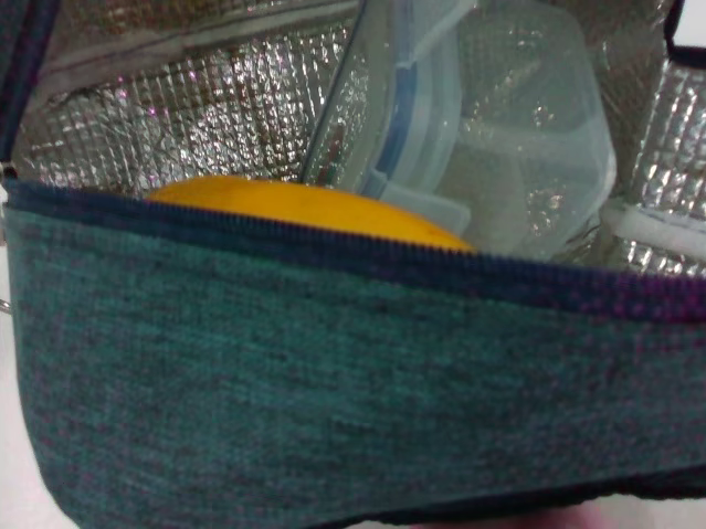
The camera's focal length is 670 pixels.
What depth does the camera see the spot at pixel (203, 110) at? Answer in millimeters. 276 mm
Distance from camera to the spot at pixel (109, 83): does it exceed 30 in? no
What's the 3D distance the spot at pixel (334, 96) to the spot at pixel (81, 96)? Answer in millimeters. 100 mm
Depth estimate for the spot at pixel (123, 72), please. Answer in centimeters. 26.6 cm
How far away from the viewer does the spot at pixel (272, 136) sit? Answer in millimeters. 280 mm
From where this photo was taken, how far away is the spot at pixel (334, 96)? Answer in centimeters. 25.4 cm
